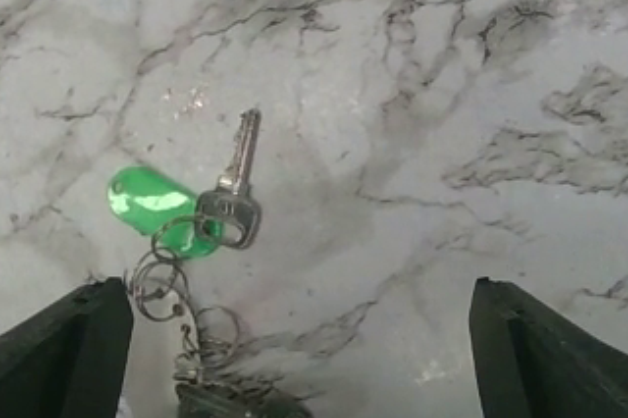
- Which direction must the green key located at (154, 205) be moved, horizontally, to be centred in the photograph?
= right
- Advancing 0.2 m: do the gripper fingertips pass the green key located at (154, 205)? Yes or no?
= Yes.
